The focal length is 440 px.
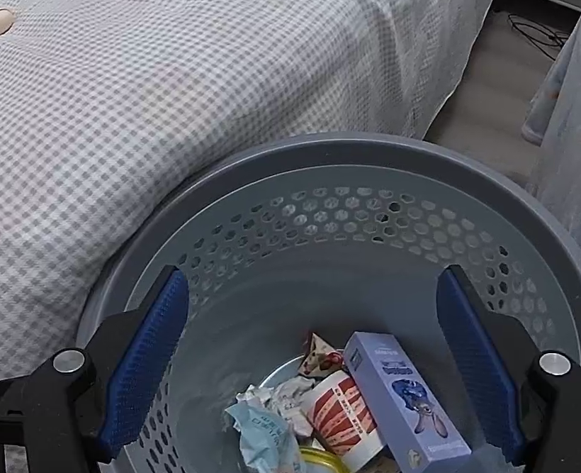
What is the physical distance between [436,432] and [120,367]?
0.923 ft

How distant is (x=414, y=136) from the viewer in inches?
24.18

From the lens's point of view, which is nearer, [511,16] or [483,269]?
[483,269]

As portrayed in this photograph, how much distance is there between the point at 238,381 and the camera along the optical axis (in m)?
0.383

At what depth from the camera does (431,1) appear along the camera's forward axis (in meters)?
0.467

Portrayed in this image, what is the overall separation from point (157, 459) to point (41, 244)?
0.407ft

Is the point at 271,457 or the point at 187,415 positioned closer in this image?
the point at 187,415

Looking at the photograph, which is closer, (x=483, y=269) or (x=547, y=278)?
(x=547, y=278)

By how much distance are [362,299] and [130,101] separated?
0.814 feet

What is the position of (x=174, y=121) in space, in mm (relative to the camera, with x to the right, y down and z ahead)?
(-63, -60, 223)

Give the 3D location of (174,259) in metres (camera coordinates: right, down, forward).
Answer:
(-0.069, 0.015, 0.254)

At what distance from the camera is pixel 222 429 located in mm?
351

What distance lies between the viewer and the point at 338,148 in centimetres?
26.2

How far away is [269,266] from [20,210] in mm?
187

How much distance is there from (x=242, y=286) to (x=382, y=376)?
0.445 feet

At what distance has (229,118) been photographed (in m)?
0.242

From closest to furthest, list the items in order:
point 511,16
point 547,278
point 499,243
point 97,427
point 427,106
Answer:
point 97,427, point 547,278, point 499,243, point 427,106, point 511,16

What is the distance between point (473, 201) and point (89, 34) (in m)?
0.286

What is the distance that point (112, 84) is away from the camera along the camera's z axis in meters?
0.225

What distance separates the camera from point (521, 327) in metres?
0.087

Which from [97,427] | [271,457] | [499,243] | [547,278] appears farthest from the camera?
[271,457]

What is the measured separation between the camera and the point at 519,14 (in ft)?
4.270

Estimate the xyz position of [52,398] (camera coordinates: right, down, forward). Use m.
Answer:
(-0.043, 0.031, 0.068)
